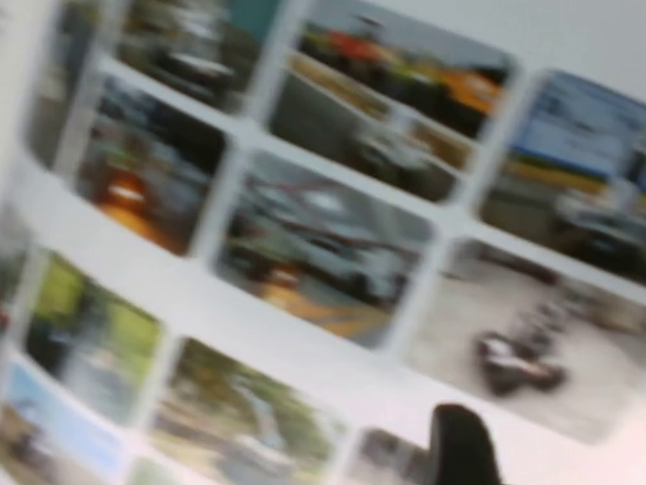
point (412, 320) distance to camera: 5.8 in.
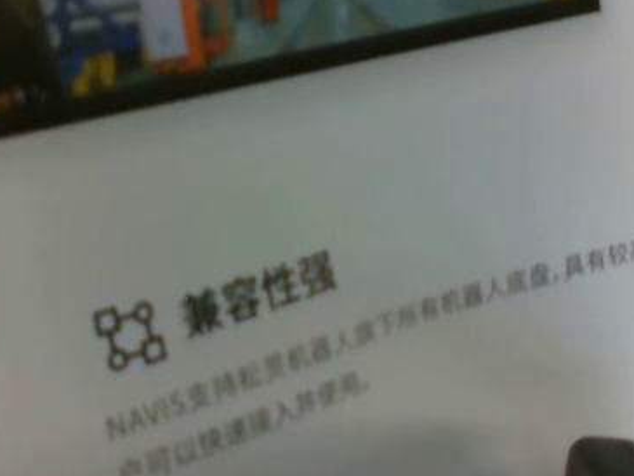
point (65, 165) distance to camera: 3.7 in.
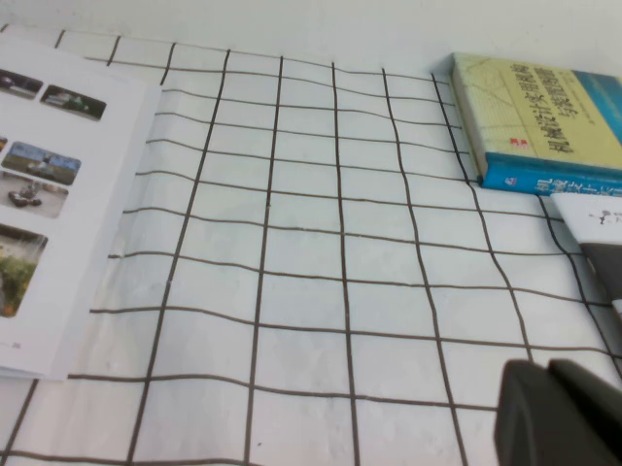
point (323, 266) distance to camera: 13.7 in.
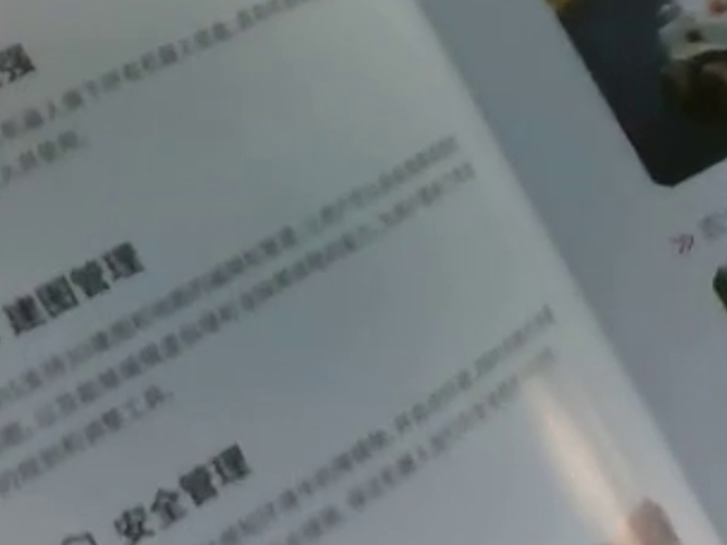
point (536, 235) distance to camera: 8.7 in.
